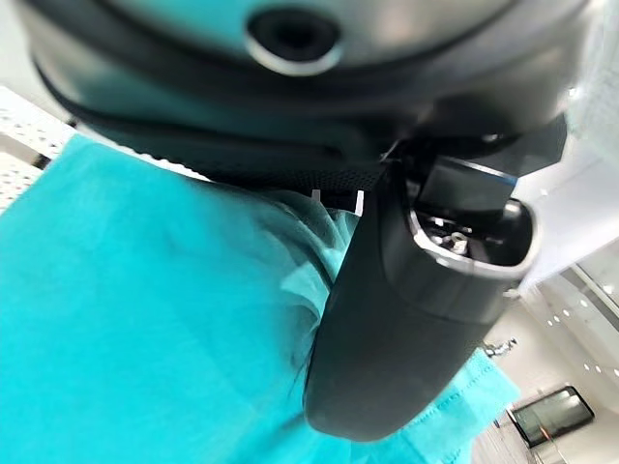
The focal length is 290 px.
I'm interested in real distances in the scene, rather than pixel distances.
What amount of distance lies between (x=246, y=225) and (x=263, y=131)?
4.3 cm

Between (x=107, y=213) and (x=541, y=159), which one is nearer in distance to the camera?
(x=541, y=159)

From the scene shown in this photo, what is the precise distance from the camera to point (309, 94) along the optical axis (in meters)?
0.06

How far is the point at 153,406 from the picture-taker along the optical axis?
9.5 cm

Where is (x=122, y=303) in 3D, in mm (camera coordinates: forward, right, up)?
(104, -71, -21)

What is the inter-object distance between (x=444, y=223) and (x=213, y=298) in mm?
80

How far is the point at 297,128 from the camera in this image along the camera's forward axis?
0.210 ft

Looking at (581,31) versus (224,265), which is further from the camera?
(224,265)

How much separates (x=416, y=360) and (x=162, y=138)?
0.280 feet

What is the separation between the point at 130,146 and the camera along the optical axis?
0.253 ft

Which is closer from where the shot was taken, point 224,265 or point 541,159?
point 541,159

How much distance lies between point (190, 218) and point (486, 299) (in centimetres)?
9.6

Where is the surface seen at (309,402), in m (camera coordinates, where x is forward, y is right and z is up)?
(0.098, -0.005, -0.053)

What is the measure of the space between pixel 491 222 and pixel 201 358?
0.326 feet

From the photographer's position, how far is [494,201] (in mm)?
72

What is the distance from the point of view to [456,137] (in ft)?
0.21

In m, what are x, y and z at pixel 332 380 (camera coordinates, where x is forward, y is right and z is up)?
(0.090, 0.003, -0.042)

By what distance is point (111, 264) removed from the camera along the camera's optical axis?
0.11 metres

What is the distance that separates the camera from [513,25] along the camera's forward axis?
0.05 meters

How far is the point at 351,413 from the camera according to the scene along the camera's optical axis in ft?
0.30
